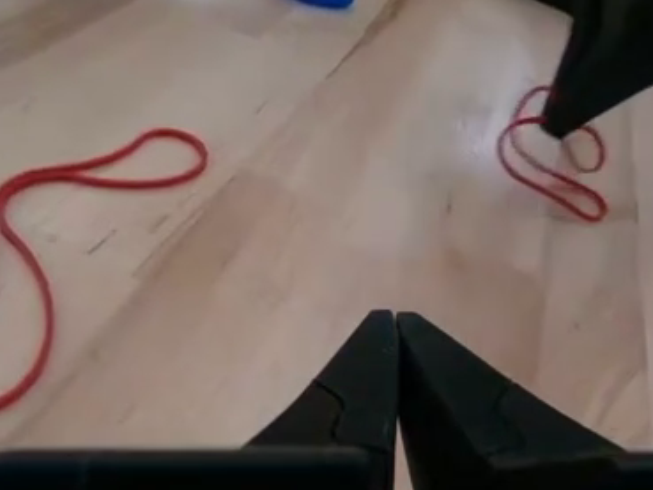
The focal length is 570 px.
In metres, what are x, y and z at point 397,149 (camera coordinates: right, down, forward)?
(0.035, -0.047, 0.284)

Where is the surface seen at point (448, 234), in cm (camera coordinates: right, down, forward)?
(5.3, -0.5, 24.9)

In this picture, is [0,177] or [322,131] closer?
[0,177]

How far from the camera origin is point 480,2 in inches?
17.96

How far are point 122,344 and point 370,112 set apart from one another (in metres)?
0.18

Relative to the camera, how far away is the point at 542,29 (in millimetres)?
453

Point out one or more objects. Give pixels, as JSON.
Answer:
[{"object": "red rubber band", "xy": [547, 176]}]

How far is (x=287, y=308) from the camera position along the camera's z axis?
0.20m

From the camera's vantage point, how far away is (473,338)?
0.21 m

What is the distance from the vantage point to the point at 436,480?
7.6 centimetres

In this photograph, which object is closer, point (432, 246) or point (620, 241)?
point (432, 246)

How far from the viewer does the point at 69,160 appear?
221mm

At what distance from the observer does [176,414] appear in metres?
0.16

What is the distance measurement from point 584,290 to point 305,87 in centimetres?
16.9

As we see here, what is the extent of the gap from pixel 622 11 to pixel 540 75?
0.16m

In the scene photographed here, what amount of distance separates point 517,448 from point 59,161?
20.8 centimetres

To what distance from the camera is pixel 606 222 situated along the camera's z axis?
28.8cm

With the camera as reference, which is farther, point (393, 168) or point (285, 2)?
point (285, 2)
